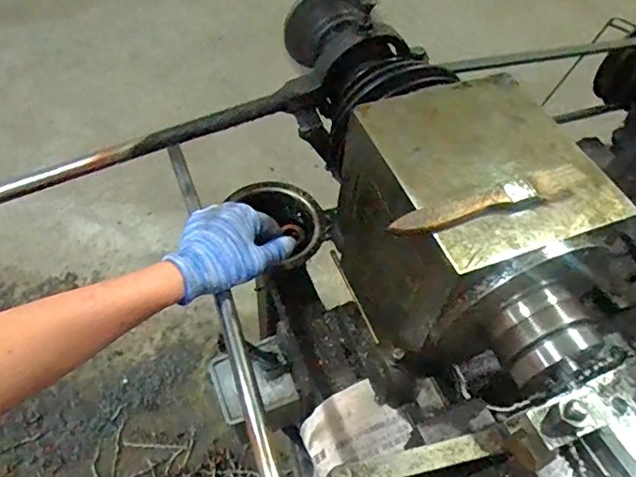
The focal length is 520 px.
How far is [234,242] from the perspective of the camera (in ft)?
1.582

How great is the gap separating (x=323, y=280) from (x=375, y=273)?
44.65 inches

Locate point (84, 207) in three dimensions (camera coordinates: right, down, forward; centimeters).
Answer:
(-66.1, -8.6, 148.8)

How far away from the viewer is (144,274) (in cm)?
44.9

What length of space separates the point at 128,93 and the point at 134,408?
1.039 metres

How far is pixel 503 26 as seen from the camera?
157.7 cm

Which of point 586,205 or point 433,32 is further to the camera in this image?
point 433,32

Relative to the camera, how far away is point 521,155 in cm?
41.9

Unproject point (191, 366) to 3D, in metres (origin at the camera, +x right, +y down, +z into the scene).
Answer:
(-0.331, 0.336, 1.376)

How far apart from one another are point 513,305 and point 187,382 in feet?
3.647

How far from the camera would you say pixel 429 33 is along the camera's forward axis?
4.644ft

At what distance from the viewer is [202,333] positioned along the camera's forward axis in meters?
1.441

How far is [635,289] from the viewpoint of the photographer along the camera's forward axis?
59.2cm

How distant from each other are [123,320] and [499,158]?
12.89 inches

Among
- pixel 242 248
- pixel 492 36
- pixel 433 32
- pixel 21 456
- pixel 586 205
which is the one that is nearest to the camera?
pixel 586 205

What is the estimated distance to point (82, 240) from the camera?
151.5 centimetres

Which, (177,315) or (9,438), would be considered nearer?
(9,438)

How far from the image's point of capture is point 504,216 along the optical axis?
37.0cm

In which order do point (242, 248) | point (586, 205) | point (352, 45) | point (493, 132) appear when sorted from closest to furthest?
point (586, 205) → point (493, 132) → point (242, 248) → point (352, 45)

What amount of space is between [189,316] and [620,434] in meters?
1.236

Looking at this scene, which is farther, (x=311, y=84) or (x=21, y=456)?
(x=21, y=456)

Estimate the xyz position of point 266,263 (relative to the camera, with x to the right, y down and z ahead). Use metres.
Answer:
(-0.048, 0.023, 0.489)

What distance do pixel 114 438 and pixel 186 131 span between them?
98.6 cm
